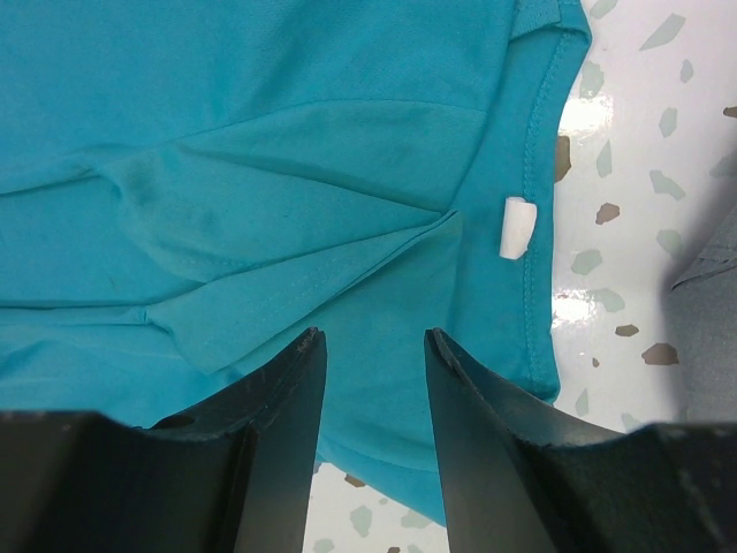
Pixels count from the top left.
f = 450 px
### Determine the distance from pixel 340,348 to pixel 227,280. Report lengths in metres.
roughly 0.064 meters

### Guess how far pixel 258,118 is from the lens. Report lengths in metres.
roughly 0.205 meters

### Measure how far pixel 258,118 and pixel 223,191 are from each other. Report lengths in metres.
roughly 0.037 meters

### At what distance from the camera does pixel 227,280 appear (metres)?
roughly 0.218 meters

